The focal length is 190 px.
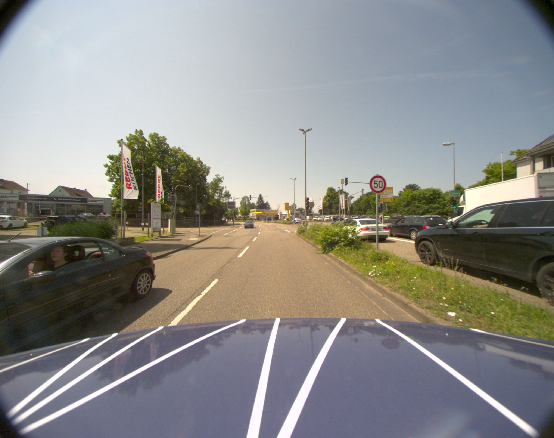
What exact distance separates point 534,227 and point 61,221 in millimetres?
32332

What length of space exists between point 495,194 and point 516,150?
104 feet

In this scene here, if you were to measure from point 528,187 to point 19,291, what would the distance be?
55.6 feet

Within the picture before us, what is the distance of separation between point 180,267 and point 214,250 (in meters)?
3.69

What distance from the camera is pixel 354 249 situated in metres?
7.43

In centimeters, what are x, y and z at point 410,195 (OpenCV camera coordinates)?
(3490, -678, 5136)

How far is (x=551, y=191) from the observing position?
340 inches

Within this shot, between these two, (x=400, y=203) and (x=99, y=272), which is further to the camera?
(x=400, y=203)

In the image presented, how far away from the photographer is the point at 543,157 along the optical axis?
2060 centimetres

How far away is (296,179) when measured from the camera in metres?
43.6

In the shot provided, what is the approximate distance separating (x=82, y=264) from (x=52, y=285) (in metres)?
0.77

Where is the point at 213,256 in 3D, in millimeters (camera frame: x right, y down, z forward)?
(-3031, 1643, 9115)

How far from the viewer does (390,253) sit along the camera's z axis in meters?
8.34

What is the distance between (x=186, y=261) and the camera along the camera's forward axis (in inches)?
316

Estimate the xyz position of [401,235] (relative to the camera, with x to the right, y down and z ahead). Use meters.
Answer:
(7.77, 0.91, 12.23)

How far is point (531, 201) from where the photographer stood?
939 centimetres

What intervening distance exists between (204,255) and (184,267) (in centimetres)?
230

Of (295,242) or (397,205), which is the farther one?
(397,205)

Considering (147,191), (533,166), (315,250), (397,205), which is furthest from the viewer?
(397,205)

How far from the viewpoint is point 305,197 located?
19469 millimetres

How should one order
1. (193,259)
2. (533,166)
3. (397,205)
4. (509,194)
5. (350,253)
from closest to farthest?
(350,253)
(193,259)
(509,194)
(533,166)
(397,205)

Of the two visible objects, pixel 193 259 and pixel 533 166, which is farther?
pixel 533 166

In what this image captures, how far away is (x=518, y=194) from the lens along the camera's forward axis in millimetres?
9955
